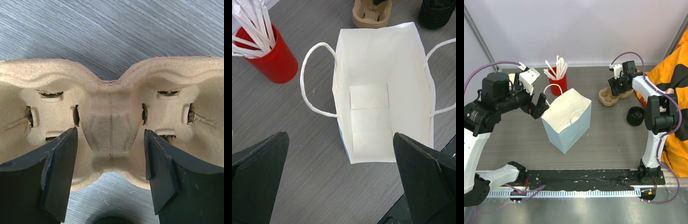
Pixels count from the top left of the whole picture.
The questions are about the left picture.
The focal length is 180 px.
> Determine the left-right offset of the cup carrier at (110, 109) from the fingertips.
Right: 1 millimeter
